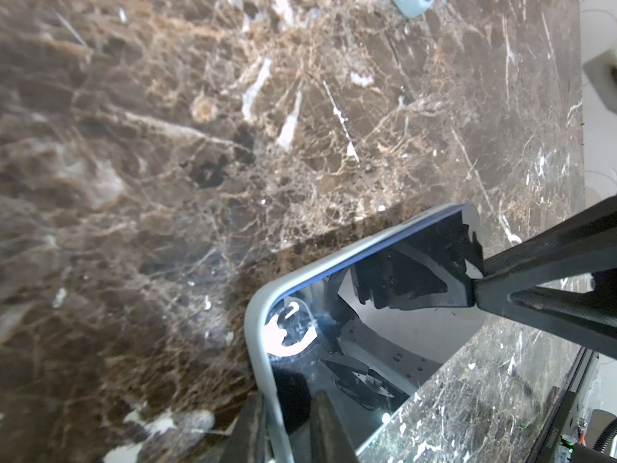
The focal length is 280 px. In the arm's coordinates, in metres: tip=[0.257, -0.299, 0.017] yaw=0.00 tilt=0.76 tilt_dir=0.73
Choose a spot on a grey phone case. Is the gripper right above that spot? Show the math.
Grey phone case: at (258, 345)
Where the gripper would land: (284, 411)
Error right in the picture ≈ -0.010 m
Error up in the picture ≈ 0.023 m
Picture right, in the arm's axes = (cos(yaw), sin(yaw)) = (cos(0.00), sin(0.00)) = (1.000, 0.000)
Picture up, in the arm's axes = (-sin(yaw), cos(yaw)) = (0.000, 1.000)
Move = error right · picture right + error up · picture up = -0.010 · (1.000, 0.000) + 0.023 · (0.000, 1.000) = (-0.010, 0.023) m
New position = tip + move = (0.257, -0.299) + (-0.010, 0.023) = (0.247, -0.276) m
Distance to move = √((-0.010)² + 0.023²) = 0.025 m
Lined up (within 0.02 m)? 0.025 ≥ 0.02, so no
